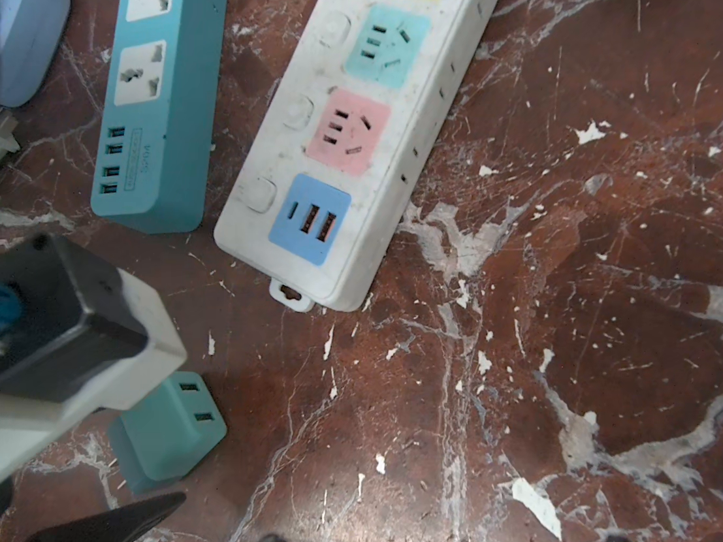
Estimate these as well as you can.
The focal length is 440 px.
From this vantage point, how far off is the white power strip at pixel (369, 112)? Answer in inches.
about 8.4 in
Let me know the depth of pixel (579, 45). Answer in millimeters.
about 206 mm
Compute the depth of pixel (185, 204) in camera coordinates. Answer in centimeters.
about 27.9 cm
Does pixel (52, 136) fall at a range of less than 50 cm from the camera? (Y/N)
Y
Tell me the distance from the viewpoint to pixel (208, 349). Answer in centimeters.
about 26.9 cm
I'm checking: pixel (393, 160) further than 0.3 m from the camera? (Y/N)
N
